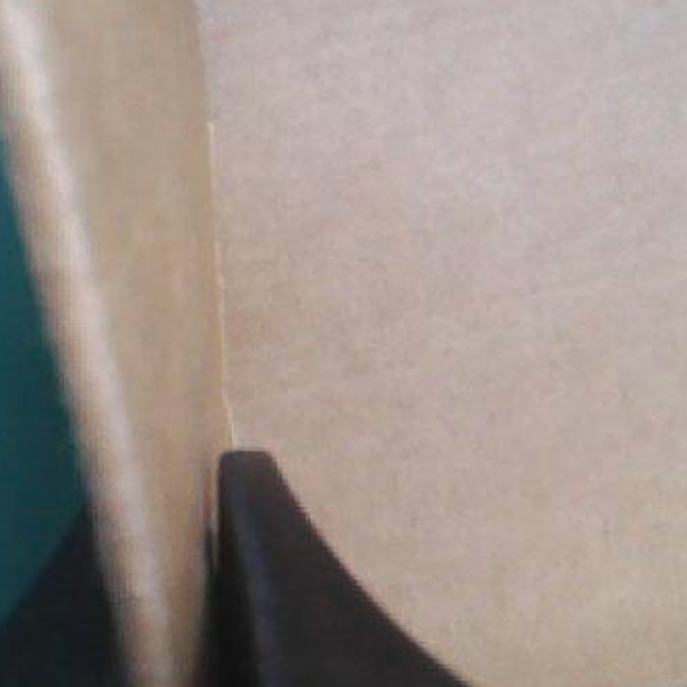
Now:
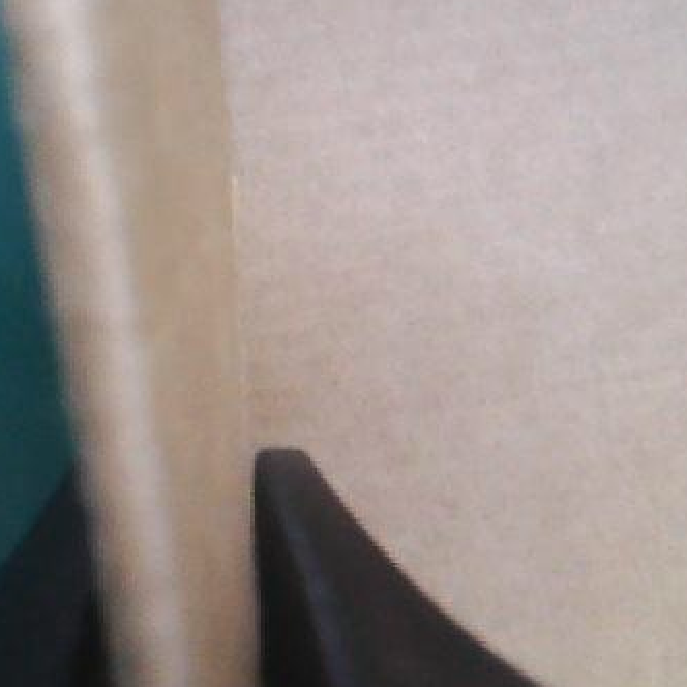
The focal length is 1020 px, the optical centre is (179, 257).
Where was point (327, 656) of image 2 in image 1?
on the gripper
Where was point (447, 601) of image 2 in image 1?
[414, 478]
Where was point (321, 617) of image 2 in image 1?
on the gripper
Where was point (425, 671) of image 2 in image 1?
on the gripper
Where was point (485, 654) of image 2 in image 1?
on the gripper
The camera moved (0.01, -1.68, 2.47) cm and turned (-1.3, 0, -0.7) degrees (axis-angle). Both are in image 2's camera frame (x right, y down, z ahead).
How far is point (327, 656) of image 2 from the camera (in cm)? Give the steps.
In image 1: it moves with the camera, so can't triangulate
Depth by eye ~ 7.5 cm
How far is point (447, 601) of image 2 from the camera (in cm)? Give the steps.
In image 1: (414, 478)
Lens distortion: small
Without the rotation = (414, 478) rotated by (1.3, 0, 0.7) degrees = (410, 457)
Disparity in y = 457 - 601 = -144 px
Pixels from centre = 457 - 257 = 200 px
Depth = (focal length * move down - pixels from centre * move ahead) / disparity = (1020 * (-1.68) - 200 * 2.47) / (-144) = (-1713.6 - 494) / (-144) = -2207.6 / (-144) = 15.3 cm
